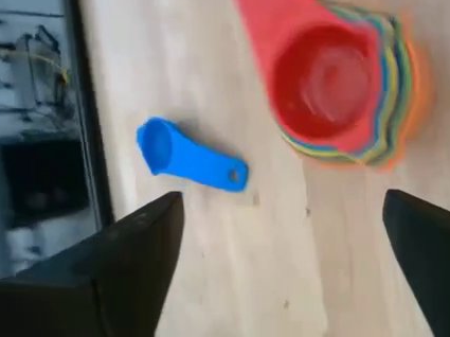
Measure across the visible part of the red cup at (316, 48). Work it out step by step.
Actual size ≈ 5.8 cm
Endpoints: (260, 67), (375, 30)
Size in pixels = √((375 - 260)² + (67 - 30)²) = 121 px
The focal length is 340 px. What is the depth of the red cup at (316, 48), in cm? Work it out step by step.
Distance = focal length × actual size / size in pixels = 340 × 5.8 / 121 = 16.3 cm
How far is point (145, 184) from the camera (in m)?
0.389
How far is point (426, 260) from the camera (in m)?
0.085
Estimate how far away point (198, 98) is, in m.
0.315
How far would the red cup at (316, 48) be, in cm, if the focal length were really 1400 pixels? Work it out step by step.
Distance = focal length × actual size / size in pixels = 1400 × 5.8 / 121 = 67.1 cm
